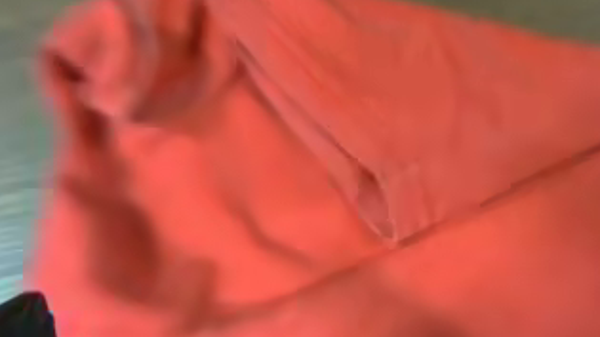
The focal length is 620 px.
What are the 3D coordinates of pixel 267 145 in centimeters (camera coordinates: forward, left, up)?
(22.2, 1.1, 0.8)

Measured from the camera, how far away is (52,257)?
0.714 feet

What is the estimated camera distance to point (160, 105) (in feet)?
0.748

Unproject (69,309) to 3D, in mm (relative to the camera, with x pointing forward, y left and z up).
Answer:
(213, 74, -45)

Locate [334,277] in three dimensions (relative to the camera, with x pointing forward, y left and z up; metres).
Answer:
(0.209, -0.012, -0.036)

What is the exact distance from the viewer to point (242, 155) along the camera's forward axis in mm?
222

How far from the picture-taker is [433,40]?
22.7cm

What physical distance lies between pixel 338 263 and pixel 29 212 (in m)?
0.107

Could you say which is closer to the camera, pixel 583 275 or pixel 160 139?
pixel 583 275

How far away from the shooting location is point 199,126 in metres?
0.225

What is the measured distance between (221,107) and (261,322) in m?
0.076

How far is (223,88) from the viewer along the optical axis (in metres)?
0.228

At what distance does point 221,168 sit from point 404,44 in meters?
0.081

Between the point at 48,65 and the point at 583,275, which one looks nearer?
the point at 583,275

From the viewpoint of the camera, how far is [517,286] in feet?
0.670

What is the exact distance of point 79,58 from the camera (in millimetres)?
235

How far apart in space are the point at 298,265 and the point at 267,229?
0.053 feet

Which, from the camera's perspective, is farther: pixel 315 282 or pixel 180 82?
pixel 180 82

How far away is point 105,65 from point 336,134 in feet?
0.293

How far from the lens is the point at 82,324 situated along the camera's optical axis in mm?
212
